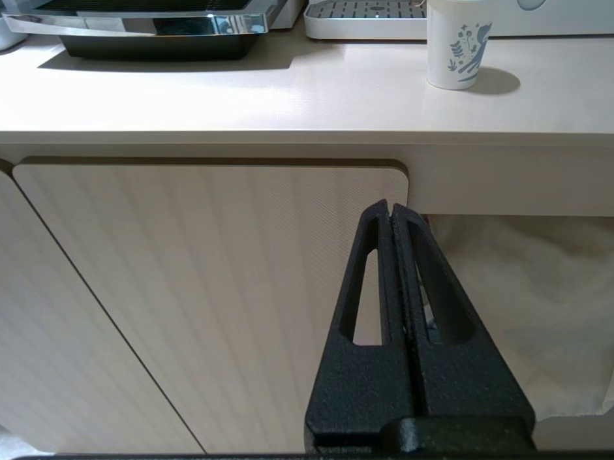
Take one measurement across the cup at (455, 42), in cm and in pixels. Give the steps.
Real size: about 5.8 cm
Edges: (427, 42), (487, 42)
Size in pixels = 487 - 427 = 60 px
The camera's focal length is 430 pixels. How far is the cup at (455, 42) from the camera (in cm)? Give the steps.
Distance from the camera = focal length * real size / size in pixels = 430 * 5.8 / 60 = 41.6 cm
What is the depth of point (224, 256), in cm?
50.5
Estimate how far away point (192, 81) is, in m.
0.477
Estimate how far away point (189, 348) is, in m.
0.653
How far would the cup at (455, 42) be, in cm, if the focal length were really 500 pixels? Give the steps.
Distance from the camera = focal length * real size / size in pixels = 500 * 5.8 / 60 = 48.3 cm
